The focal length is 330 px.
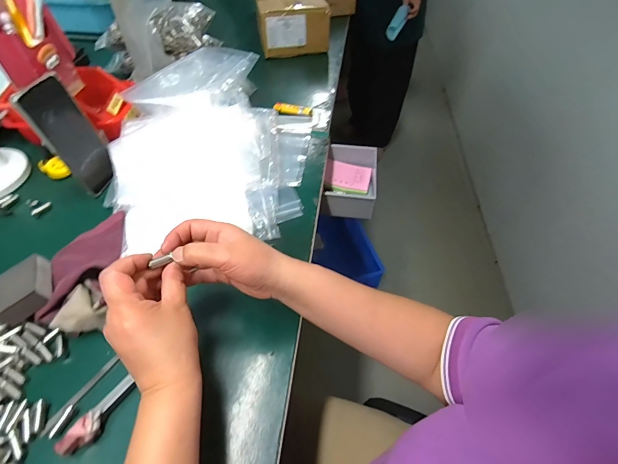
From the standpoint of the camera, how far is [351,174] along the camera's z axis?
670 mm

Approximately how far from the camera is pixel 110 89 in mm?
652

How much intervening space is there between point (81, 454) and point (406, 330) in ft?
1.075

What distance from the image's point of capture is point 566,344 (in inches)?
10.22

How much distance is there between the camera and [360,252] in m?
1.360

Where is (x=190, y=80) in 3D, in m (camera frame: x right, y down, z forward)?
(-0.235, -0.299, 0.646)

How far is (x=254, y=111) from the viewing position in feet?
1.932

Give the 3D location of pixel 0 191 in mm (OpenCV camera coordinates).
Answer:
(-517, -68, 542)

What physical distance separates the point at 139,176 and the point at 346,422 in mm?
494

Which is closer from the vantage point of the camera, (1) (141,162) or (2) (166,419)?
(2) (166,419)

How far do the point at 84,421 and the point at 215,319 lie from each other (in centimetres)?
15.2

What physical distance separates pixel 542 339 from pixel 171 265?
32.9 centimetres

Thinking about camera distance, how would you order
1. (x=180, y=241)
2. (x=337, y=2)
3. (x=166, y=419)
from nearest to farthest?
1. (x=166, y=419)
2. (x=180, y=241)
3. (x=337, y=2)

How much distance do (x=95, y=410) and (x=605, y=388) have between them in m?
0.417

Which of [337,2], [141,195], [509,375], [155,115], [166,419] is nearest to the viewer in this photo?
[166,419]

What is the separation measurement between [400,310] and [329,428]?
0.873ft

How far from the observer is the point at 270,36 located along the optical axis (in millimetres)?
887

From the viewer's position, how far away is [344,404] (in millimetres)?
516

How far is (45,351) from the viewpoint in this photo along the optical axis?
0.358 metres

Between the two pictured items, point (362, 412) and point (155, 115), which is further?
point (155, 115)

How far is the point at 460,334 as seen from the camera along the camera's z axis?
0.330 metres

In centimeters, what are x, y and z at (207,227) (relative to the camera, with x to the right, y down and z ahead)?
(-10.5, -0.5, 33.7)

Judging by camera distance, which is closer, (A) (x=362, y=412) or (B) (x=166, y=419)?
(B) (x=166, y=419)
